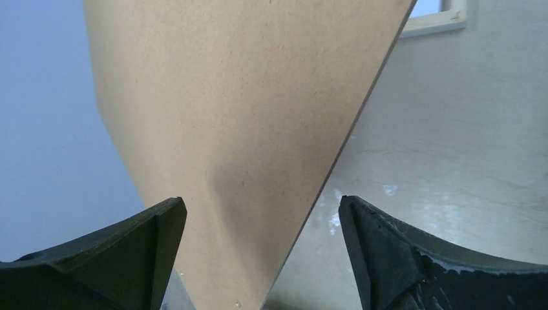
(1) Left or right: where is the brown backing board @ 234,81 relative to the jaws? Answer in a sentence.
Solution: It's left for the brown backing board @ 234,81.
(2) Approach-axis distance from fingertips to the brown backing board @ 234,81, please. (Unit: inches) Answer in a sentence.
Solution: That'd be 1.4 inches.
